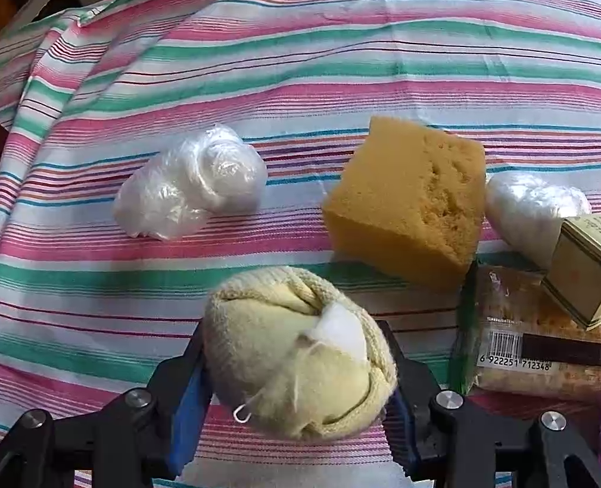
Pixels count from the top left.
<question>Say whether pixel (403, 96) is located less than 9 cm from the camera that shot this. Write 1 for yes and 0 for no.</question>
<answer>0</answer>
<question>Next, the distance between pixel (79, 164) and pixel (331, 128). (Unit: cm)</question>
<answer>16.9 cm.</answer>
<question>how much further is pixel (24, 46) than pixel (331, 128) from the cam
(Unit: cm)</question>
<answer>16.2 cm.</answer>
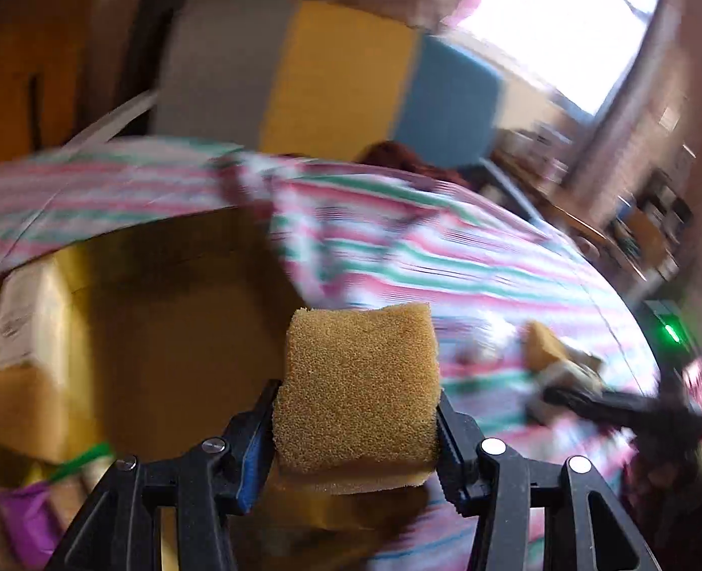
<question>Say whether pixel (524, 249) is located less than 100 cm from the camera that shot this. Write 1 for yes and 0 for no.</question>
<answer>1</answer>
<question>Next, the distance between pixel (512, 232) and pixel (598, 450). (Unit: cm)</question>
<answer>46.6 cm.</answer>
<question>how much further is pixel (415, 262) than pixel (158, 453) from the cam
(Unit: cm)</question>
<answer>22.2 cm.</answer>
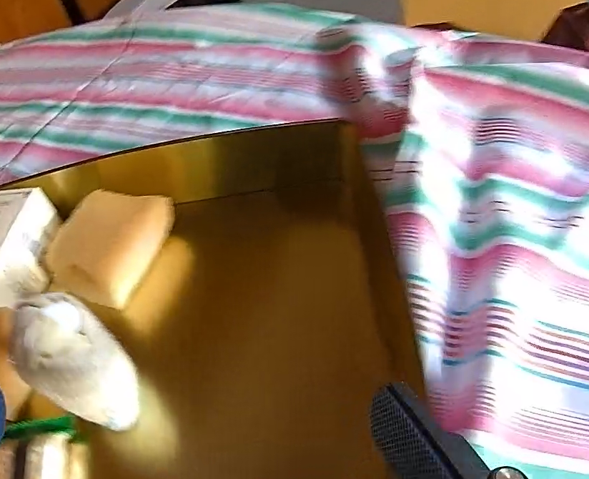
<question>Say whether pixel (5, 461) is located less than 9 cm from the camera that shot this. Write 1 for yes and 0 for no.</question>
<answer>0</answer>
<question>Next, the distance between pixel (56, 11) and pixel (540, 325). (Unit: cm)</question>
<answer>121.8 cm.</answer>
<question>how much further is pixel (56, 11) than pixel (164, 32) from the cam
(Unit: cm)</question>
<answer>48.6 cm.</answer>
